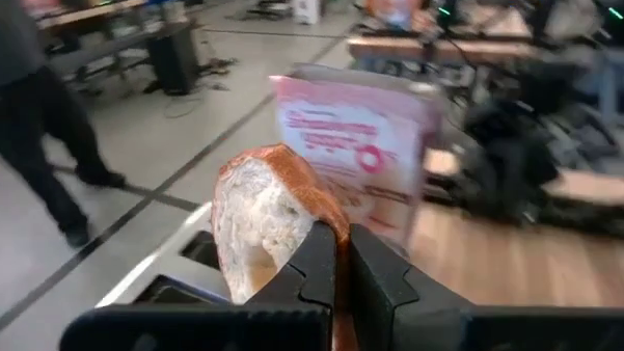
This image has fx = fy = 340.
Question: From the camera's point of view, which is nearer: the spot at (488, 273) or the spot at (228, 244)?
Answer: Pretty sure it's the spot at (228, 244).

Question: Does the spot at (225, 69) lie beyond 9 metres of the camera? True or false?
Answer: False.

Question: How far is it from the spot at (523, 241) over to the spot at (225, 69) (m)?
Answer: 4.078 metres

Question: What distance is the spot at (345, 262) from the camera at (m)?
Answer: Around 0.092 metres.

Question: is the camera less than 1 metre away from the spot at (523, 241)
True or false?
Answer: True.

